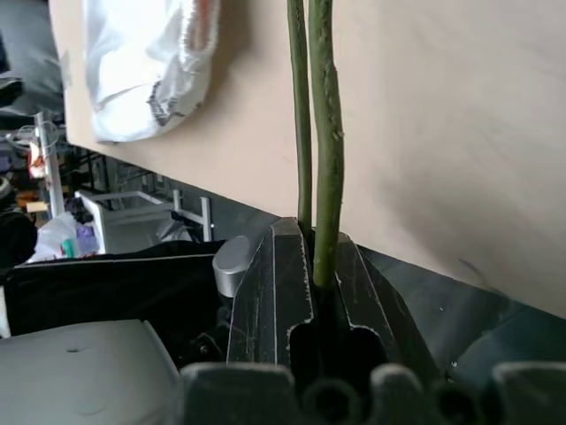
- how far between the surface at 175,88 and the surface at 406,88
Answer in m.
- around 0.130 meters
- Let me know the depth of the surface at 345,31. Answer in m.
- around 0.121 meters
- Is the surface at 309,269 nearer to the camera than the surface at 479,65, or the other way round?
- the surface at 309,269
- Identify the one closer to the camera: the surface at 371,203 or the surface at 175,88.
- the surface at 371,203
